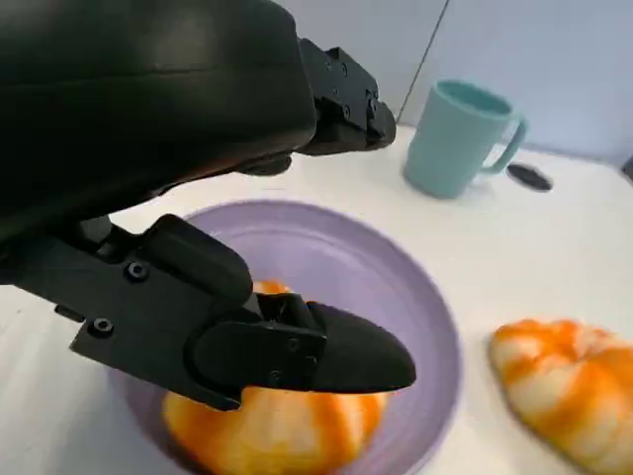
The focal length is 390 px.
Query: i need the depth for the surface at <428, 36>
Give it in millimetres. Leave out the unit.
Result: 407
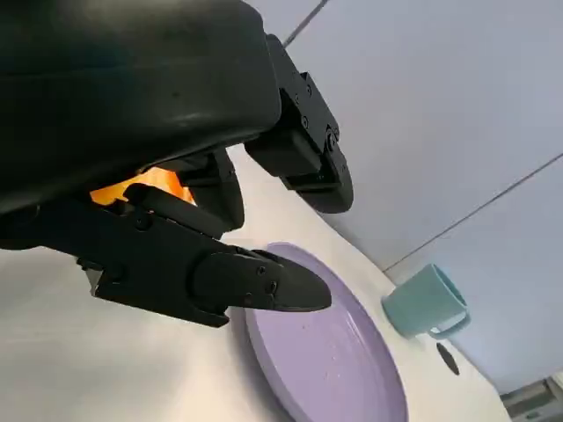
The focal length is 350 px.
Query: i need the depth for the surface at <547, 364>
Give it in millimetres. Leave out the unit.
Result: 616
